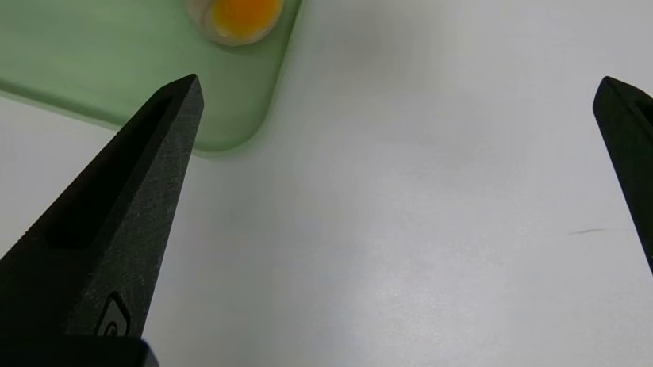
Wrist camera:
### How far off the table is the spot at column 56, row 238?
~9.1 in

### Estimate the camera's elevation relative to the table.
~12.1 in

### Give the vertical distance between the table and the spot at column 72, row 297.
~9.5 in

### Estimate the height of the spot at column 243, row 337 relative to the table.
~0.0 in

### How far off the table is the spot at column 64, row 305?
~9.5 in

